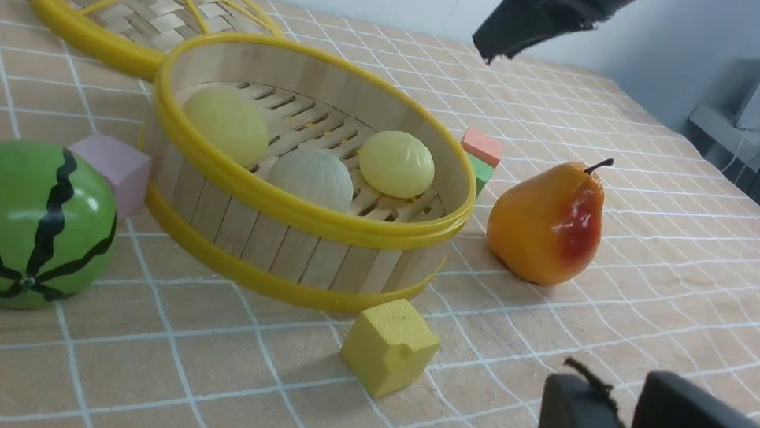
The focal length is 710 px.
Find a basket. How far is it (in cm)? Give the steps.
Pixel: (332, 261)
Edge pixels: (154, 103), (447, 249)
Apparent size = sqrt((447 - 154)**2 + (249 - 103)**2) = 327 px
True size ~ 19.5 cm
Distance from the camera = focal length * true size / apparent size = 710 * 19.5 / 327 = 42.3 cm
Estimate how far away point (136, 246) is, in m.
0.398
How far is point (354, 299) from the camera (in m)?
0.421
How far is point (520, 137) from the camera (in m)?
0.780
